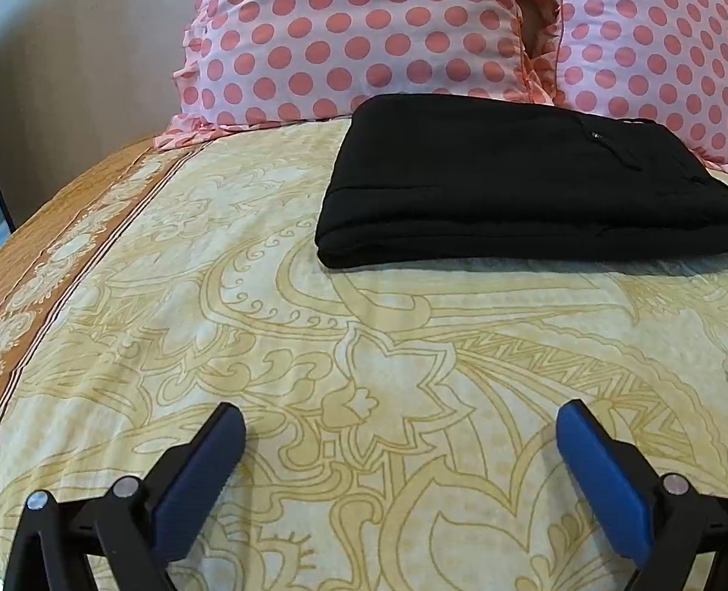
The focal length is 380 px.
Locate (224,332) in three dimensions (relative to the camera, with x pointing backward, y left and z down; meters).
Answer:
(-0.149, 0.059, 0.015)

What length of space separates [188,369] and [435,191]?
13.4cm

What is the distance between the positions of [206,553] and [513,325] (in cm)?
13.5

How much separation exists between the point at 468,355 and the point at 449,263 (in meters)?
0.058

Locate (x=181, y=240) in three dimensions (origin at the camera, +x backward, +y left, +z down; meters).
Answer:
(-0.214, 0.115, -0.035)

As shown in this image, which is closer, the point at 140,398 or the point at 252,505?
the point at 252,505

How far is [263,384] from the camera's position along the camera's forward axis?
12.8cm

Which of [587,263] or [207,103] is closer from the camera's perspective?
[587,263]

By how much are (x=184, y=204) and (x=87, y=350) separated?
0.147 m

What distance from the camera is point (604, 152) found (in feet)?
0.733

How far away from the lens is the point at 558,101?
1.245 feet

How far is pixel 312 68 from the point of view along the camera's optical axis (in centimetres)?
35.9

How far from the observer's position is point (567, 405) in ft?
0.313

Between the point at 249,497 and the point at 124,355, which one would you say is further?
the point at 124,355

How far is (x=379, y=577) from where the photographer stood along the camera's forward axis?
0.076 meters

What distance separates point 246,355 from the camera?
0.455 ft

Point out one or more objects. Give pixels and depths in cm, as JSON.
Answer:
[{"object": "pillows", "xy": [356, 12], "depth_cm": 32.8}]

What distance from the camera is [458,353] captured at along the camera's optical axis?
13.2 cm
